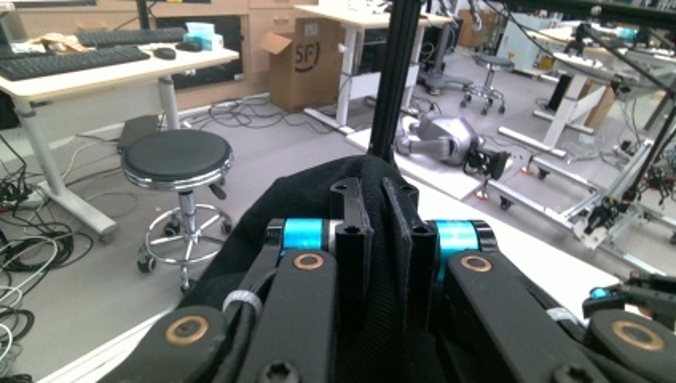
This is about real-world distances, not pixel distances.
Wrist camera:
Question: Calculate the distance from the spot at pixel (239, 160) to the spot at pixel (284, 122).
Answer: Around 0.63 m.

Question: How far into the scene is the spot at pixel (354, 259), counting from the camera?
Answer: Around 0.08 m.

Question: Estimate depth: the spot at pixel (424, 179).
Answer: Around 1.96 m.

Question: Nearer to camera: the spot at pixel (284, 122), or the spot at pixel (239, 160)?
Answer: The spot at pixel (239, 160).

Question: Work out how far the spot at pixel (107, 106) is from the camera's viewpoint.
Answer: Around 1.56 m.

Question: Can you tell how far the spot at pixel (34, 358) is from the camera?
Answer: Around 0.98 m.

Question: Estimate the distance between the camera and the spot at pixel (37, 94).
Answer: Around 0.97 m.

